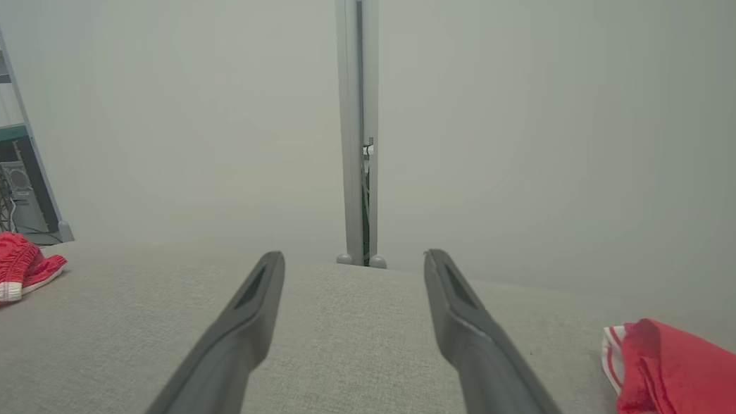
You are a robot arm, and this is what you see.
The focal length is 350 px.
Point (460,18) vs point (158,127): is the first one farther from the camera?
Nope

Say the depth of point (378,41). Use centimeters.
62.7

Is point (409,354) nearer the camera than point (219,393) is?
Nope

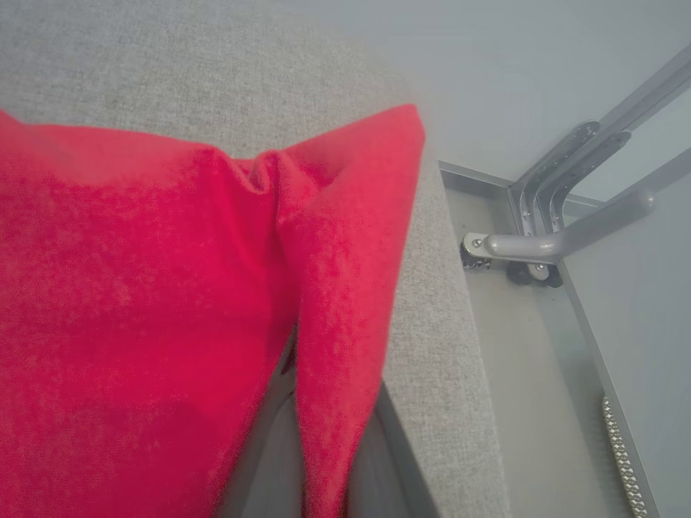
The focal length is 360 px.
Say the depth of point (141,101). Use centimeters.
15.5

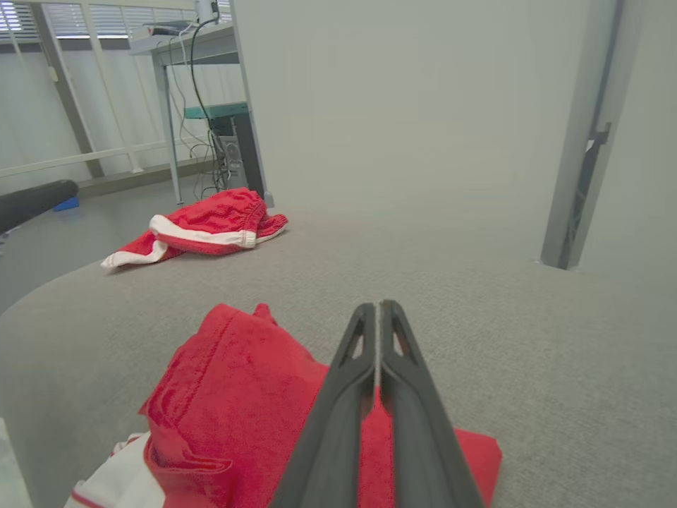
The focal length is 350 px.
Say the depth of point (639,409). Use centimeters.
19.0

